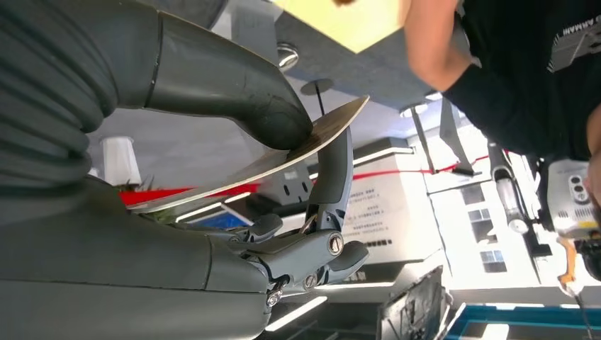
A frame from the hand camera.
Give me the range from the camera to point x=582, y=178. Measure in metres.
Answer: 1.36 m.
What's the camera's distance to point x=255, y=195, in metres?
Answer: 1.48 m.
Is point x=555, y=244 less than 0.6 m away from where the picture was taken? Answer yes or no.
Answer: No.
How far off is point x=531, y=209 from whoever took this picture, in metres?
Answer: 1.64 m.
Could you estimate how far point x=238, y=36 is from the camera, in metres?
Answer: 1.52 m.
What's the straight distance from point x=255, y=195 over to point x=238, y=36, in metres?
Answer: 0.80 m.
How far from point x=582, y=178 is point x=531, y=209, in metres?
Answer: 0.33 m.
